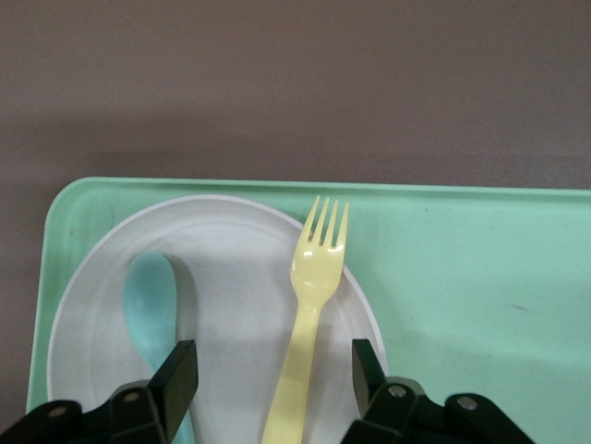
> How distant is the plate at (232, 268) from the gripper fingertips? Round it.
7cm in a straight line.
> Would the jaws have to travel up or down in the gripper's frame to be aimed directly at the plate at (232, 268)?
It's up in the gripper's frame.
